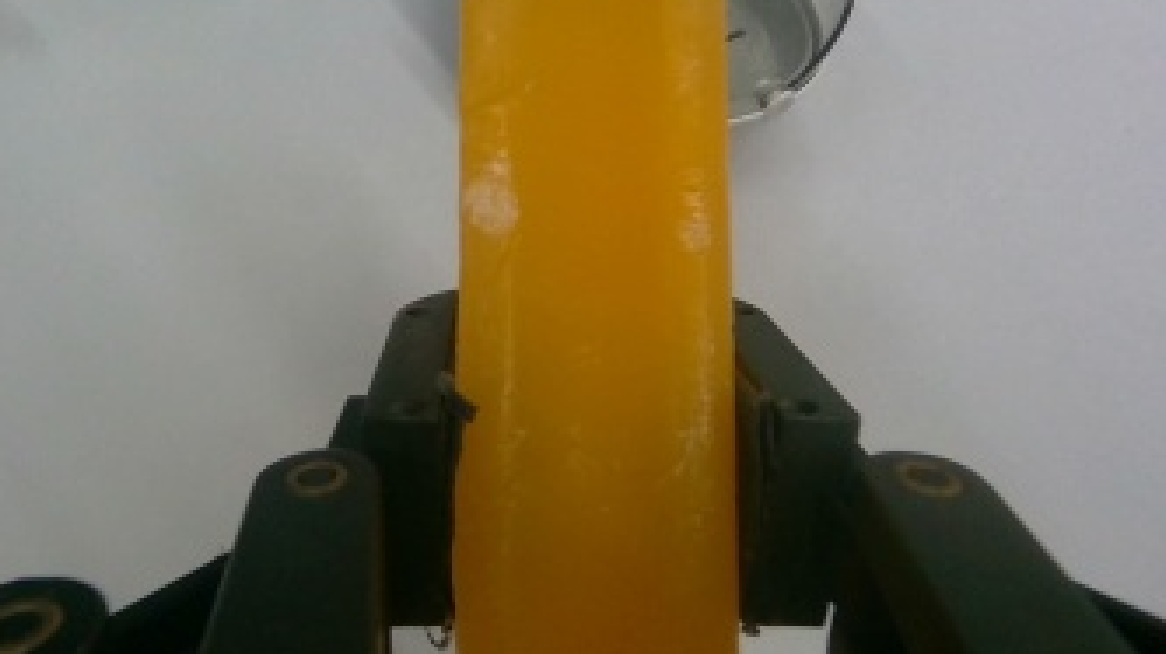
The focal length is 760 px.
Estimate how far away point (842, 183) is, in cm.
25.3
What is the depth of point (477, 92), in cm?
8.5
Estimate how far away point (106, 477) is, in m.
0.22
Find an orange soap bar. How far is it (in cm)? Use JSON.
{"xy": [597, 512], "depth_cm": 7.9}
